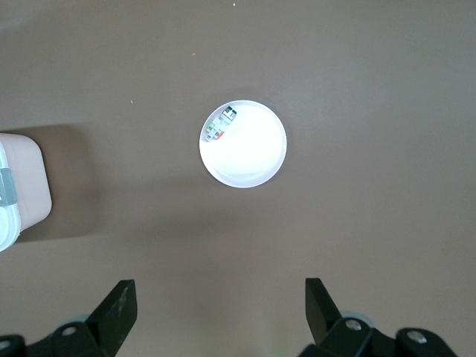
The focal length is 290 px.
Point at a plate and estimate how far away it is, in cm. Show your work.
Pixel: (247, 154)
Edges: (243, 100), (243, 187)
Apparent span = 187 - 100 = 87 px
Actual span ≈ 18.4 cm
Depth = focal length × actual span / apparent span = 290 × 18.4 / 87 = 61.3 cm
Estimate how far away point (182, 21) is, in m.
0.592
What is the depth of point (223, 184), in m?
0.640
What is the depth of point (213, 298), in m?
0.682
